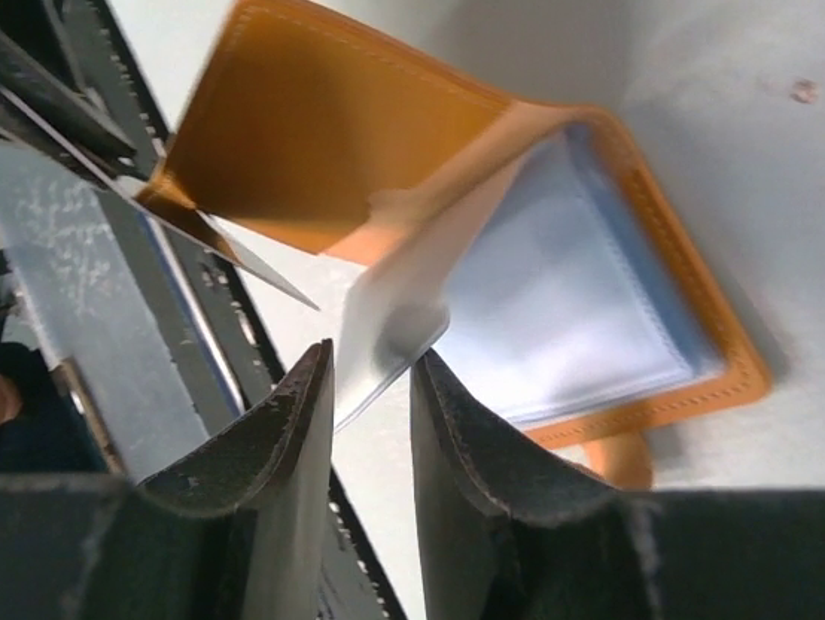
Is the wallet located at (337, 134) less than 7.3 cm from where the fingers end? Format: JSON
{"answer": true}
